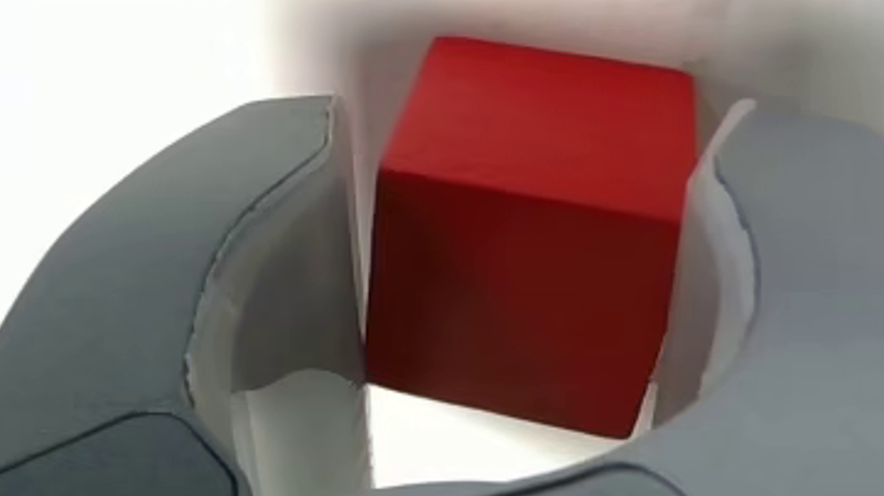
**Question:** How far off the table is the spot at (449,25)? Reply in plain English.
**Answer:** Relative to the table, the height of the spot at (449,25) is 0.0 cm.

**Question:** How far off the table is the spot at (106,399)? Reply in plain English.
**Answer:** Relative to the table, the height of the spot at (106,399) is 9.3 cm.

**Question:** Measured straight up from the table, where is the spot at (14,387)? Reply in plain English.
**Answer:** Relative to the table, the height of the spot at (14,387) is 9.3 cm.

